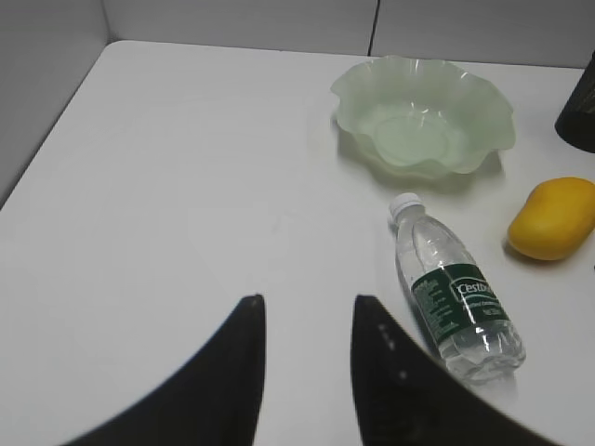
Question: Suppose the gripper grabbed at its current spot and missed the mango; from the camera's view, was the miss to the right or left of the mango?
Answer: left

Question: If the mango is towed to the left on screen, is it being pulled toward the white cap at (403, 200)?
Answer: yes

Question: Viewing this photo on a small screen that starts at the top and scrolls down, which of the mango or the bottle at (474, 334) comes into view last?
Answer: the bottle

Question: If you convert top-origin pixel y to y-up coordinates using y' = height - y, which has the smaller y', the mango or the bottle at (474, 334)?
Answer: the bottle

Question: If you push the white cap at (403, 200) sideways from its left side, as seen from the camera, does it move toward the gripper or away from the gripper?
Answer: away from the gripper

